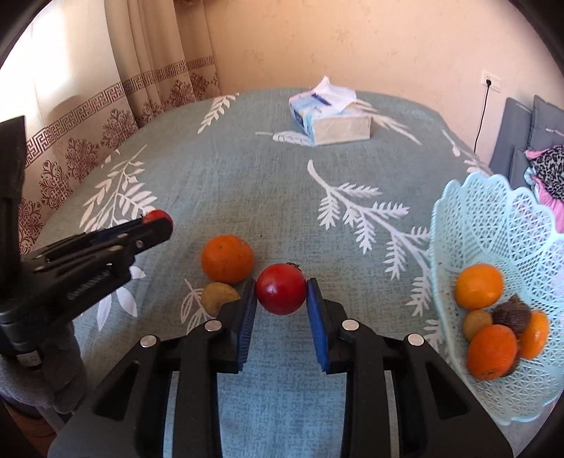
### What margin of depth does the spot at pixel (424, 183) have over the spot at pixel (145, 314)?
63 mm.

### I wonder if the spot at pixel (120, 243) is further away from the camera than the spot at pixel (402, 322). Reply YES or NO.
NO.

### Roughly how far is the spot at pixel (371, 286) from the spot at pixel (402, 322) in the actual scene?
37 mm.

